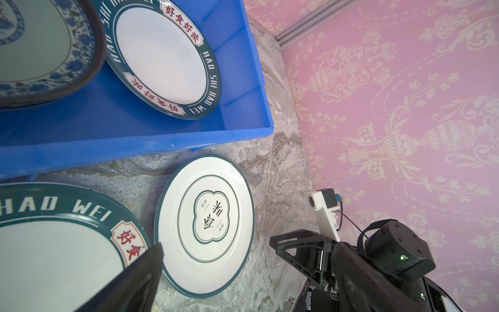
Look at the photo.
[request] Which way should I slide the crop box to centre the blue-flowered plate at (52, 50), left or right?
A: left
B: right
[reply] A: left
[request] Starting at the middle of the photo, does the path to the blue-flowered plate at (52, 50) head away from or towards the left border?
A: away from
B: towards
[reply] B: towards
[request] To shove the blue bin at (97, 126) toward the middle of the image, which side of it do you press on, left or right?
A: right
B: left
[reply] B: left
